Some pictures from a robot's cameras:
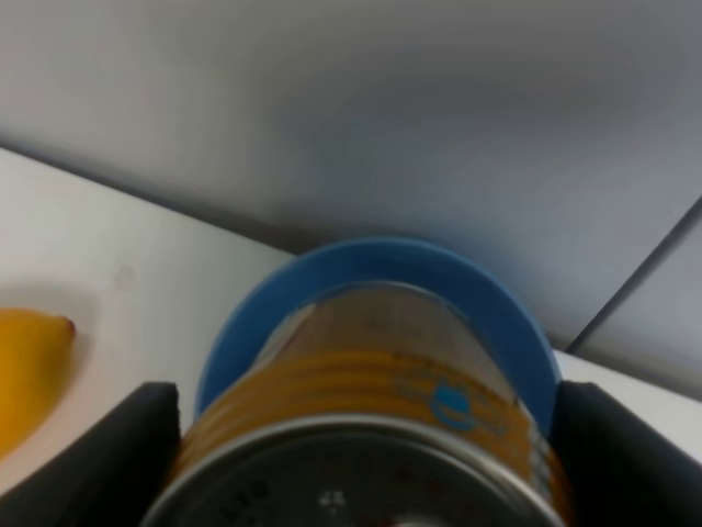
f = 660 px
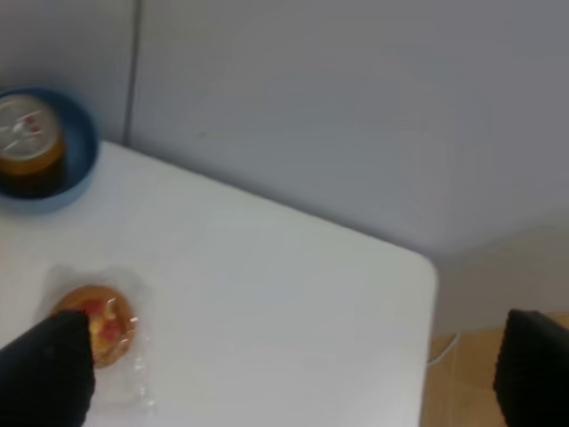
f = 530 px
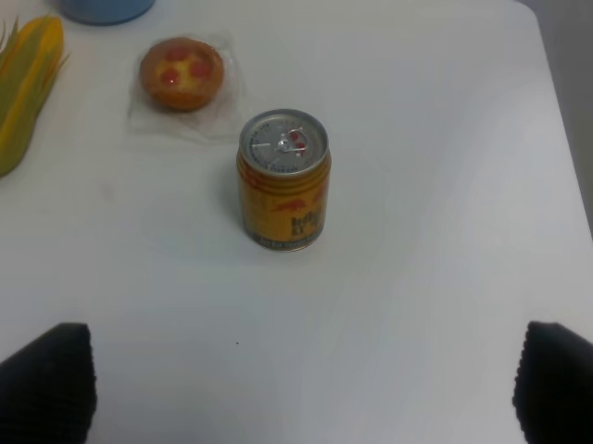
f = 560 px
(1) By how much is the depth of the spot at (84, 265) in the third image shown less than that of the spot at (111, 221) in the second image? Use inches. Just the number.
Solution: 5
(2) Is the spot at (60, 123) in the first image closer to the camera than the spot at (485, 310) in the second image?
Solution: yes
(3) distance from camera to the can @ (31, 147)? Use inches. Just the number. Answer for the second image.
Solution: 18
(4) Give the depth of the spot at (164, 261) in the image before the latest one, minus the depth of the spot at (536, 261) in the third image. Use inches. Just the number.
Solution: 4
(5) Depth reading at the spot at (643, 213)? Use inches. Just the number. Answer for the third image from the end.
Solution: 7
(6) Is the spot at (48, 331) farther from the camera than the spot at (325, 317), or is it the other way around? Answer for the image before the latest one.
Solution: spot at (325, 317)
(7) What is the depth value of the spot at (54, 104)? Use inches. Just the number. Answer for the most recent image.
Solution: 20
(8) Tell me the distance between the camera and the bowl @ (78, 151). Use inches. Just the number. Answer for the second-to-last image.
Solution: 21
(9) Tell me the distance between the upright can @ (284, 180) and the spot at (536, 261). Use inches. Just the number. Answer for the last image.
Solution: 8
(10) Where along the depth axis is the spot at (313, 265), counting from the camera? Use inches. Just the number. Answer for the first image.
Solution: 8
